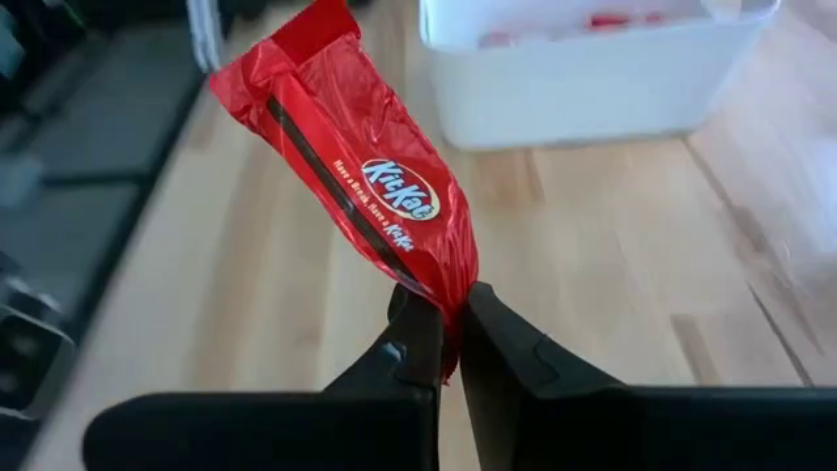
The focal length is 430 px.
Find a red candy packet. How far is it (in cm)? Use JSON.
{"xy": [304, 90], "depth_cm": 9.4}
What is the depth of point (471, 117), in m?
0.270
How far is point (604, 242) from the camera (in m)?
0.240
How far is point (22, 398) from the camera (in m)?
0.202
